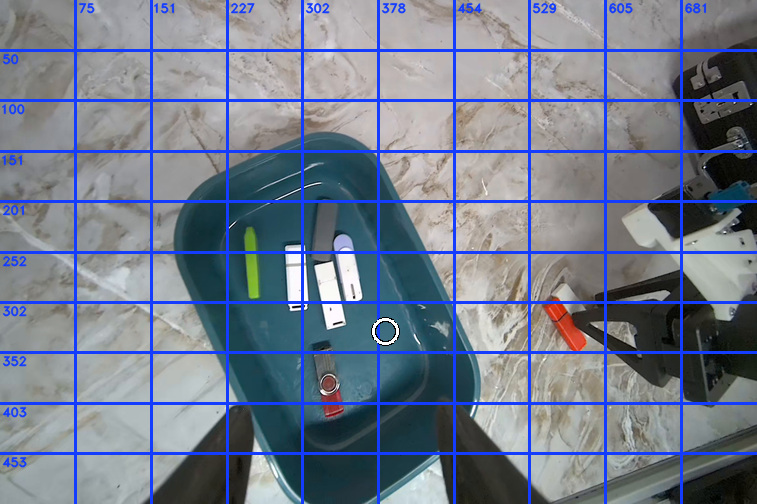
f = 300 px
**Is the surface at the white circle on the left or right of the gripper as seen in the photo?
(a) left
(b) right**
b

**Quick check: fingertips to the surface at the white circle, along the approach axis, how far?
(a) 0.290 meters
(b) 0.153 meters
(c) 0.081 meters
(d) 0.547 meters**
b

